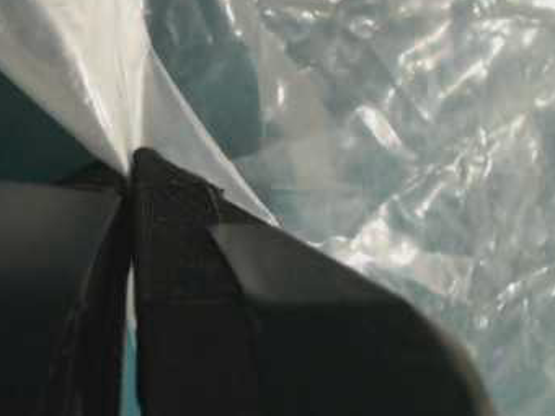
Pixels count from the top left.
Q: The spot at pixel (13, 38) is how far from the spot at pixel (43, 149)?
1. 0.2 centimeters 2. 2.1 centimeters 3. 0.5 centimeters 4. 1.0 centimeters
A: 2.
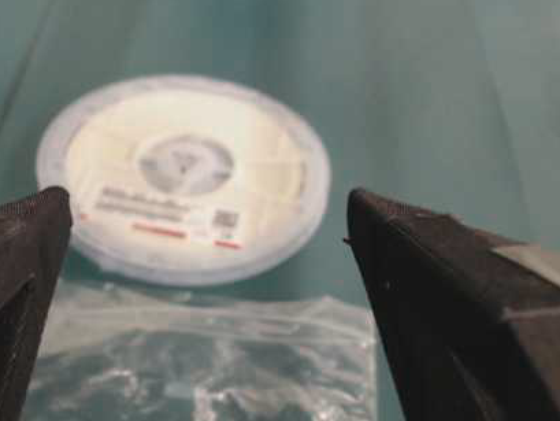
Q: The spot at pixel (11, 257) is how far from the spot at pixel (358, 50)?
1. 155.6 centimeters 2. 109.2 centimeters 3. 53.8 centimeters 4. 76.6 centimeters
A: 3.
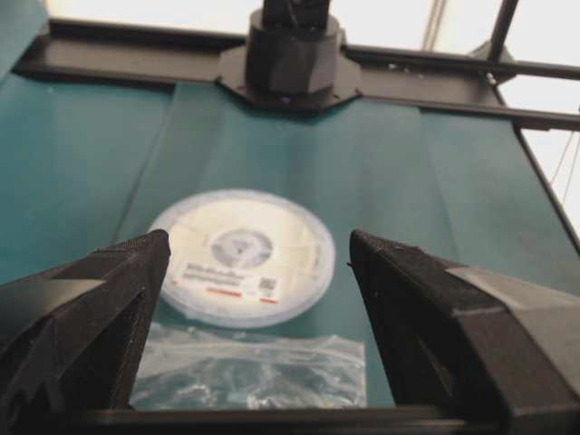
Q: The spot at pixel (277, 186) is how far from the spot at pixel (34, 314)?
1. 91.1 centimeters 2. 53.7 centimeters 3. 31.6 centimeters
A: 2.
